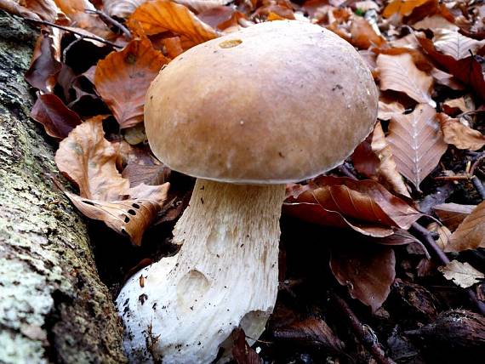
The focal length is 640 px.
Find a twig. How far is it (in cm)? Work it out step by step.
Pixel: (73, 31)
Opposite edges: (24, 18), (122, 47)
Apparent span = sqrt((122 - 24)**2 + (47 - 18)**2) = 102 px
Actual span ~ 6.9 cm
Depth = focal length * actual span / apparent span = 640 * 6.9 / 102 = 43.3 cm
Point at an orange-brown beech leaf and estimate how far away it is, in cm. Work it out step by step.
Pixel: (350, 206)
Opposite edges: (288, 196), (419, 216)
Apparent span = sqrt((419 - 288)**2 + (216 - 196)**2) = 133 px
Actual span ~ 7.4 cm
Depth = focal length * actual span / apparent span = 640 * 7.4 / 133 = 35.6 cm
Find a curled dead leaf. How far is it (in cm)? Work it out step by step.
Pixel: (128, 79)
Opposite edges: (116, 118), (142, 39)
Apparent span = sqrt((142 - 116)**2 + (118 - 39)**2) = 83 px
Actual span ~ 5.4 cm
Depth = focal length * actual span / apparent span = 640 * 5.4 / 83 = 41.6 cm
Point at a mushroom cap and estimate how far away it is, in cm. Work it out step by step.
Pixel: (262, 105)
Opposite edges: (145, 122), (374, 87)
Apparent span = sqrt((374 - 145)**2 + (122 - 87)**2) = 232 px
Actual span ~ 10.0 cm
Depth = focal length * actual span / apparent span = 640 * 10.0 / 232 = 27.6 cm
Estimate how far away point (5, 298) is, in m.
0.260
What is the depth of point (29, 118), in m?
0.369
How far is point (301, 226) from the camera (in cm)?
37.4
